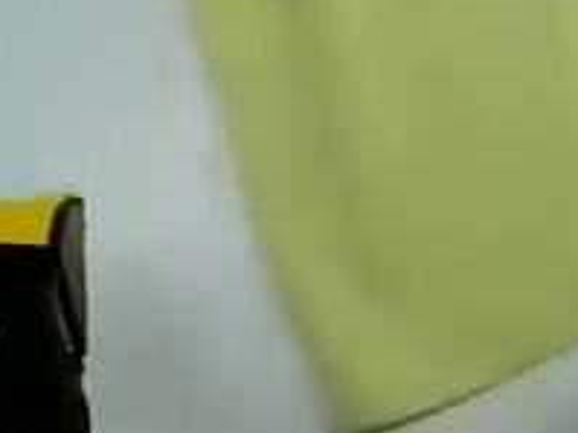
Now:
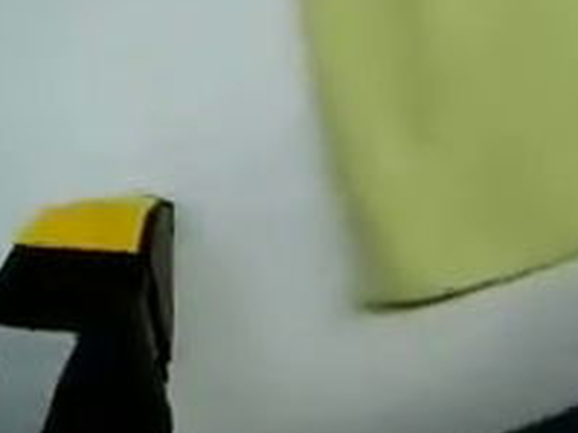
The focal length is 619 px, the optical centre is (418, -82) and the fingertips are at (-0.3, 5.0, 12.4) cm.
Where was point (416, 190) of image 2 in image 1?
[372, 326]
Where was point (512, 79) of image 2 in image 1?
[451, 208]
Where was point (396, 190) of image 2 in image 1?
[348, 327]
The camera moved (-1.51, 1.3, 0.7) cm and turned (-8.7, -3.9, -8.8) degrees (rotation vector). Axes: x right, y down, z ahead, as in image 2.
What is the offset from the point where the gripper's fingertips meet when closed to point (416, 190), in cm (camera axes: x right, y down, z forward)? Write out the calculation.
Same point in image 1: (372, 326)
Lens distortion: too large to triangulate
Estimated depth ≈ 13.3 cm
Right of the camera ≈ 0.0 cm
Down from the camera ≈ 6.3 cm
From the fingertips = (right, down, depth) − fingertips = (0.0, 6.3, 13.3) − (-0.3, 5.0, 12.4) = (0.3, 1.3, 0.9) cm
Would the fingertips close on that exact spot? maybe
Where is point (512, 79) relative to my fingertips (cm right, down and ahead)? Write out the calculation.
Same point in image 1: (451, 208)
Lens distortion: too large to triangulate
Estimated depth ≈ 15.2 cm
Right of the camera ≈ 2.4 cm
Down from the camera ≈ 4.1 cm
From the fingertips = (right, down, depth) − fingertips = (2.4, 4.1, 15.2) − (-0.3, 5.0, 12.4) = (2.7, -0.9, 2.8) cm
Would the fingertips close on that exact spot? no
